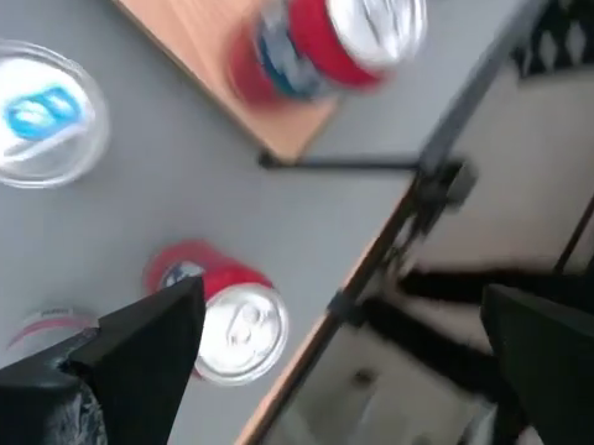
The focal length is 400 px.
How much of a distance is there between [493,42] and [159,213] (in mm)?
400

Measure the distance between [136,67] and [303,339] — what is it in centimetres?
25.9

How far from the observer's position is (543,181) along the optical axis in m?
1.716

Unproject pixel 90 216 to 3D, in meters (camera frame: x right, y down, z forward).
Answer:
(-0.142, -0.004, 0.277)

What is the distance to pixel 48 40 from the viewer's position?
255mm

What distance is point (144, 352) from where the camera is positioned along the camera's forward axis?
0.244ft

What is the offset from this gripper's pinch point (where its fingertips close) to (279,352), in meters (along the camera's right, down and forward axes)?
(-0.022, 0.052, 0.111)

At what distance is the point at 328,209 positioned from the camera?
1.193 ft

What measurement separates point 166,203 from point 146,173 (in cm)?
2.5

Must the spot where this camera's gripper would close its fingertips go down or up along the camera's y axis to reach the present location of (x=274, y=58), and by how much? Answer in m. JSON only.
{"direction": "up", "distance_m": 0.100}

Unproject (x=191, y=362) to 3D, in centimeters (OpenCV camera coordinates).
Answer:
(-2.5, 3.4, 9.6)

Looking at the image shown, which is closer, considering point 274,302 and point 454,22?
point 274,302

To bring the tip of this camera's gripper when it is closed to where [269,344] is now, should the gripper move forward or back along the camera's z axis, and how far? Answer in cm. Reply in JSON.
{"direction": "forward", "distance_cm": 10.8}

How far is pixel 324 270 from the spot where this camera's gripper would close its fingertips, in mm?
260

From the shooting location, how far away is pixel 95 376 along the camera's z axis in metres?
0.061

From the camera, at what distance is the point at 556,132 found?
1.713 meters

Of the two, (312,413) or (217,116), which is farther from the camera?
(312,413)

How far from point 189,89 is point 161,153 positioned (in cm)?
5.2

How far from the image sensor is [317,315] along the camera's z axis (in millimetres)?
369

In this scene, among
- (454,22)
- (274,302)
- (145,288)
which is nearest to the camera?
(274,302)

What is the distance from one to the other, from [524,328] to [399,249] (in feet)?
1.048

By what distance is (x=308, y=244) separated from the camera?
1.173 ft

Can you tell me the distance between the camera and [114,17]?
26.9 cm

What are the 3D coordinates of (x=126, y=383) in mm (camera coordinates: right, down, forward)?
(-29, 28, 69)

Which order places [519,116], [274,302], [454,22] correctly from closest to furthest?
[274,302]
[454,22]
[519,116]

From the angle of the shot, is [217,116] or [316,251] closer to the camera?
[217,116]

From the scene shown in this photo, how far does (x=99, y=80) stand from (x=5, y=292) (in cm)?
15.1
